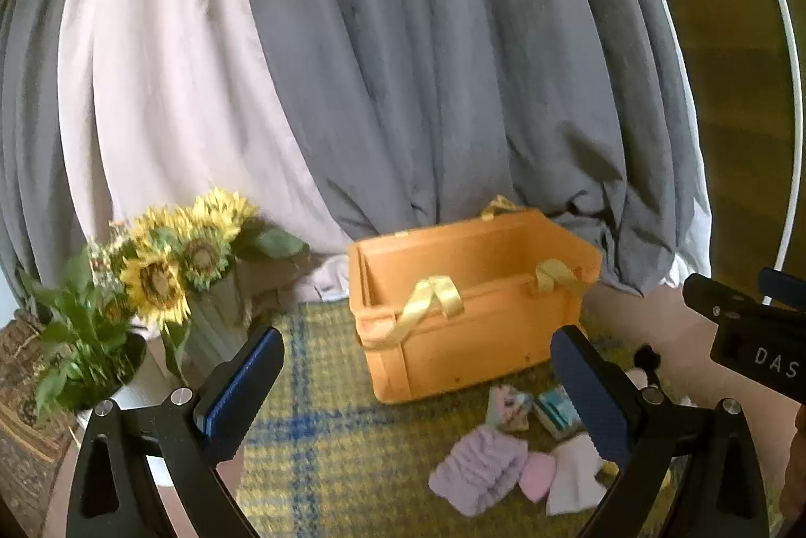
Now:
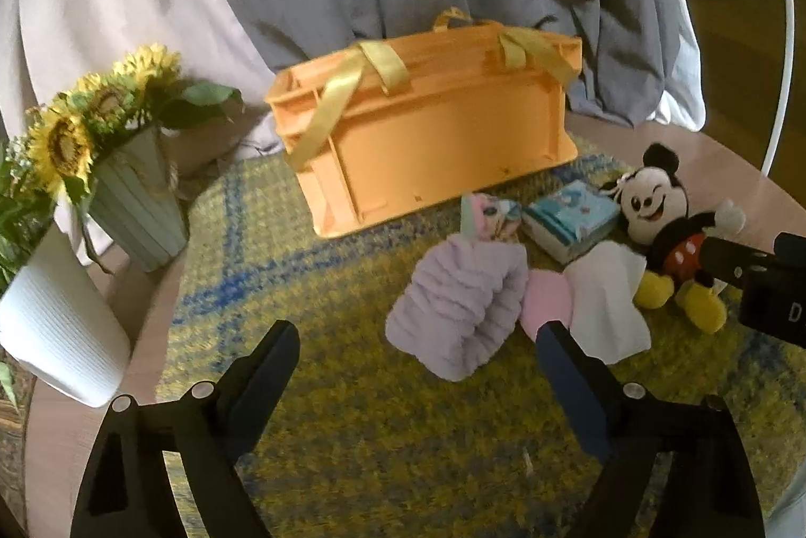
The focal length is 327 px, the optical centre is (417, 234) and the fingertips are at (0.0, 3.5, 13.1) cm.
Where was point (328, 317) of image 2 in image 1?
[385, 464]
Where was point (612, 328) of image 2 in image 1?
[578, 494]
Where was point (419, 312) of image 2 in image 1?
[453, 476]
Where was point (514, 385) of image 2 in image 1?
[508, 520]
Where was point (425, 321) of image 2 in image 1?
[457, 482]
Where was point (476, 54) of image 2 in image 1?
[516, 285]
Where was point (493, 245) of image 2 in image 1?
[506, 438]
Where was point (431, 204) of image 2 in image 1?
[467, 385]
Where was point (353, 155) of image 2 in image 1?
[413, 350]
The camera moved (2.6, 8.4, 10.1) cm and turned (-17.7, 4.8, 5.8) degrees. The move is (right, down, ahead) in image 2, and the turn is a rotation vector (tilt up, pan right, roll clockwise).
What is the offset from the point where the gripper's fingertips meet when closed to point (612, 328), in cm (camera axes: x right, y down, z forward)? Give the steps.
Match in image 1: (578, 494)
Lens distortion: too large to triangulate
Estimated depth ≈ 15.8 cm
Right of the camera ≈ 11.2 cm
Down from the camera ≈ 5.4 cm
Offset = (right, down, depth) − fingertips = (11.2, 5.4, 15.8) − (0.0, 3.5, 13.1) = (11.2, 1.9, 2.7) cm
Between the fingers? no
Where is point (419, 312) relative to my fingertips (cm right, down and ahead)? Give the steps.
Match in image 1: (453, 476)
Lens distortion: too large to triangulate
Estimated depth ≈ 18.1 cm
Right of the camera = (x − centre x) × depth ÷ focal length = (419 − 417) × 18.1 ÷ 327 = 0.1 cm
Down from the camera = (y − centre y) × depth ÷ focal length = (312 − 234) × 18.1 ÷ 327 = 4.3 cm
Offset = (right, down, depth) − fingertips = (0.1, 4.3, 18.1) − (0.0, 3.5, 13.1) = (0.1, 0.8, 5.0) cm
Between the fingers? no
